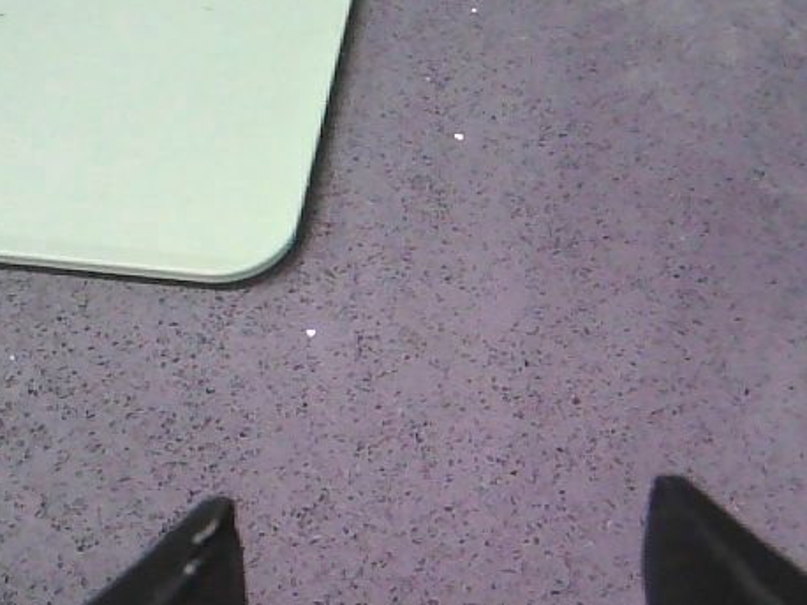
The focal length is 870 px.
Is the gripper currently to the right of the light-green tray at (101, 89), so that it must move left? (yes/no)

Yes

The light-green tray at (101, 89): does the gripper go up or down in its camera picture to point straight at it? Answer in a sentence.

To face the light-green tray at (101, 89) head-on, the arm should shift in its camera frame up.

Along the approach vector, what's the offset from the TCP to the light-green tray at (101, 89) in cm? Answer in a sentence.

Along the tool axis, the light-green tray at (101, 89) sits beyond the tool tip by 37 centimeters.

